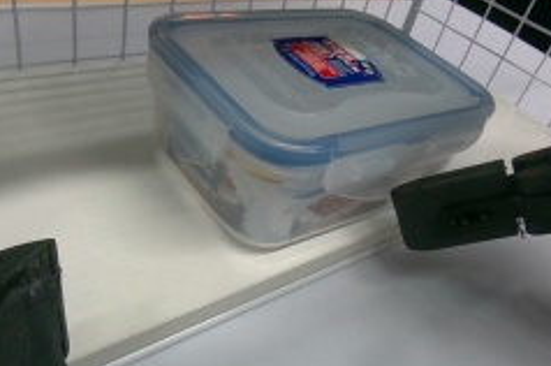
> Would a 8 cm slot accommodate the container at (318, 93) widthwise?
Nope.
